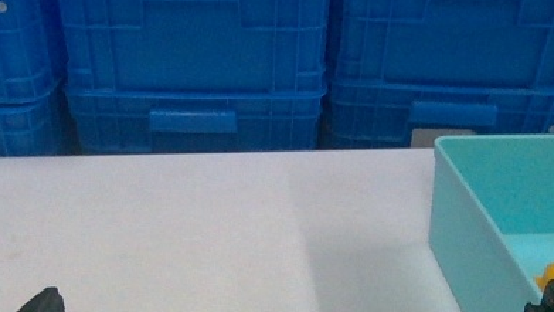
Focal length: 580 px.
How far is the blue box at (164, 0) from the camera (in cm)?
62.8
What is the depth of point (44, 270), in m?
0.483
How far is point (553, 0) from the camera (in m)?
0.649
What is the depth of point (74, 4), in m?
0.621
